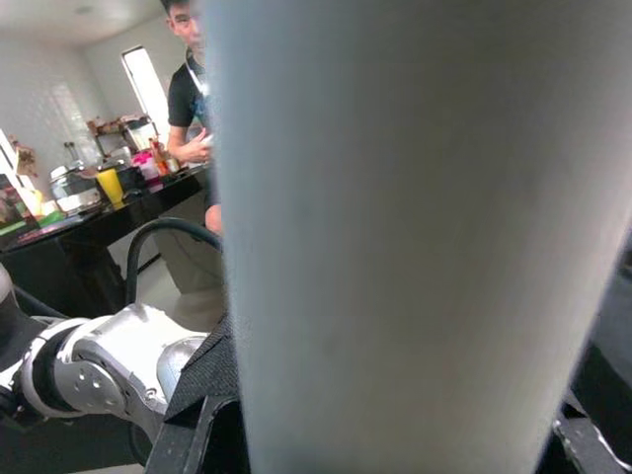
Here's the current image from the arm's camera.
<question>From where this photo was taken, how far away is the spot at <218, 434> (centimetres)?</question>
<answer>Depth: 6.2cm.</answer>
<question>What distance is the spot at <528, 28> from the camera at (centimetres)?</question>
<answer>4.0cm from the camera.</answer>
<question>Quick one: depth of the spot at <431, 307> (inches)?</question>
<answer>It's about 1.9in away.</answer>
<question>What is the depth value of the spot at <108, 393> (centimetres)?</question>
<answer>Its depth is about 24.0cm.</answer>
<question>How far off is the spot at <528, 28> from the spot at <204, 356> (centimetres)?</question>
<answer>7.0cm</answer>
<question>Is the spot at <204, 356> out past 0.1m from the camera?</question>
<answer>No.</answer>
